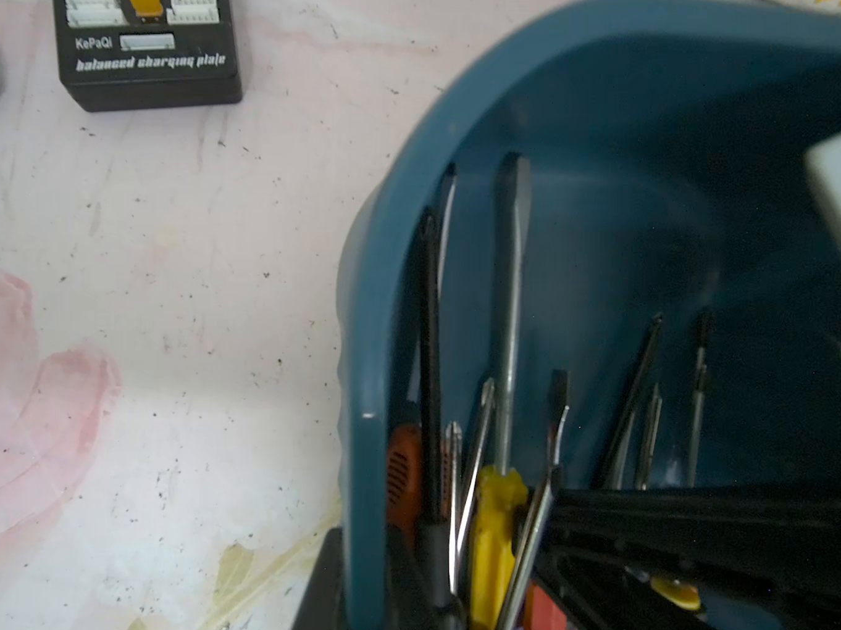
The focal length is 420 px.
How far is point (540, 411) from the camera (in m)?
0.150
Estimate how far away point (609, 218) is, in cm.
14.7
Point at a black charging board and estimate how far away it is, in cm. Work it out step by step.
Pixel: (142, 10)
Edges: (56, 34), (233, 23)
Span in pixels = √((233 − 56)² + (34 − 23)²) = 177 px
Real span ≈ 6.9 cm
Distance = focal length × real span / span in pixels = 420 × 6.9 / 177 = 16.4 cm
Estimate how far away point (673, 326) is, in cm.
15.7
